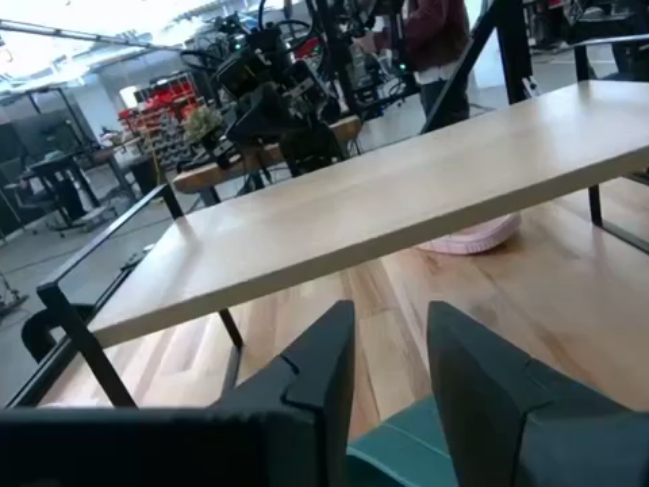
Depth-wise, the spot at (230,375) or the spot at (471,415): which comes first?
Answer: The spot at (471,415)
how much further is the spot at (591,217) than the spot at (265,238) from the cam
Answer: 188 mm
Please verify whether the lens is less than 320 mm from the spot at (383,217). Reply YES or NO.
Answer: YES
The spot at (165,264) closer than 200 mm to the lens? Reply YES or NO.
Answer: NO
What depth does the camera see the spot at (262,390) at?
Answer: 64 mm
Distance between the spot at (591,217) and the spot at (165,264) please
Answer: 436 mm
